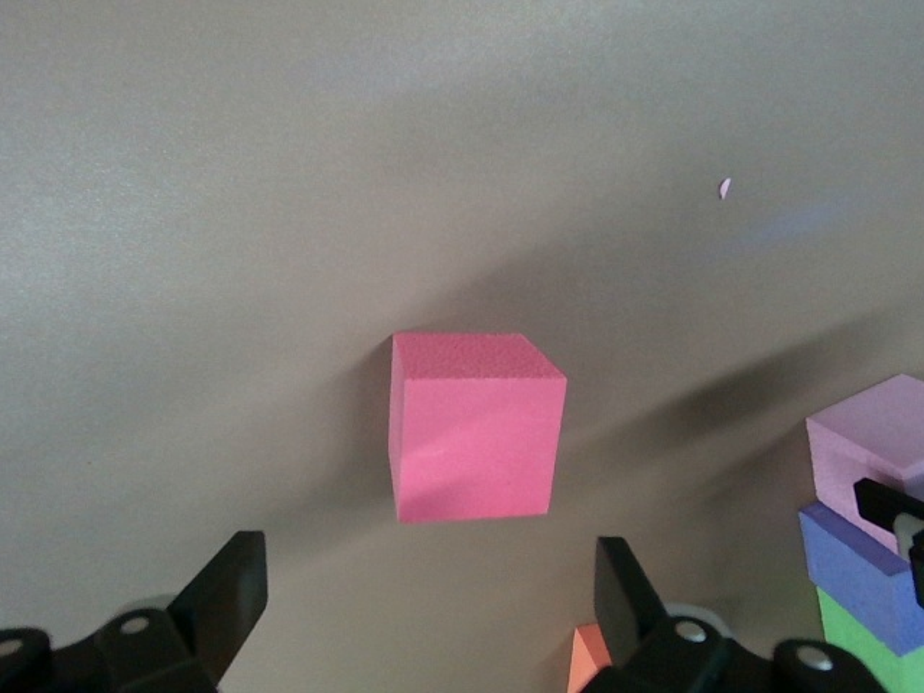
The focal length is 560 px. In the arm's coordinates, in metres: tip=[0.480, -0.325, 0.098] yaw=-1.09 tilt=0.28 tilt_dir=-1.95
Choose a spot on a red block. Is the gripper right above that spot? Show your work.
Red block: at (475, 441)
Where the gripper would land: (415, 483)
Error right in the picture ≈ 0.024 m
Error up in the picture ≈ 0.015 m
Picture right, in the arm's axes = (cos(yaw), sin(yaw)) = (cos(-1.09), sin(-1.09)) = (0.462, -0.887)
Picture up, in the arm's axes = (-sin(yaw), cos(yaw)) = (0.887, 0.462)
Move = error right · picture right + error up · picture up = 0.024 · (0.462, -0.887) + 0.015 · (0.887, 0.462) = (0.024, -0.014) m
Target = tip + move = (0.480, -0.325) + (0.024, -0.014) = (0.504, -0.339) m
Distance to move = √(0.024² + (-0.014)²) = 0.028 m
Lined up (within 0.02 m)? 0.028 ≥ 0.02, so no
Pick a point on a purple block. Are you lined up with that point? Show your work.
Purple block: at (859, 571)
Where the gripper would land: (415, 483)
Error right in the picture ≈ 0.244 m
Error up in the picture ≈ -0.103 m
Picture right, in the arm's axes = (cos(yaw), sin(yaw)) = (cos(-1.09), sin(-1.09)) = (0.462, -0.887)
Picture up, in the arm's axes = (-sin(yaw), cos(yaw)) = (0.887, 0.462)
Move = error right · picture right + error up · picture up = 0.244 · (0.462, -0.887) + (-0.103) · (0.887, 0.462) = (0.021, -0.264) m
Target = tip + move = (0.480, -0.325) + (0.021, -0.264) = (0.501, -0.589) m
Distance to move = √(0.021² + (-0.264)²) = 0.265 m
Lined up (within 0.02 m)? 0.265 ≥ 0.02, so no
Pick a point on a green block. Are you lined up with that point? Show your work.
Green block: at (868, 637)
Where the gripper would land: (415, 483)
Error right in the picture ≈ 0.268 m
Error up in the picture ≈ -0.159 m
Picture right, in the arm's axes = (cos(yaw), sin(yaw)) = (cos(-1.09), sin(-1.09)) = (0.462, -0.887)
Picture up, in the arm's axes = (-sin(yaw), cos(yaw)) = (0.887, 0.462)
Move = error right · picture right + error up · picture up = 0.268 · (0.462, -0.887) + (-0.159) · (0.887, 0.462) = (-0.017, -0.311) m
Target = tip + move = (0.480, -0.325) + (-0.017, -0.311) = (0.463, -0.636) m
Distance to move = √((-0.017)² + (-0.311)²) = 0.311 m
Lined up (within 0.02 m)? 0.311 ≥ 0.02, so no
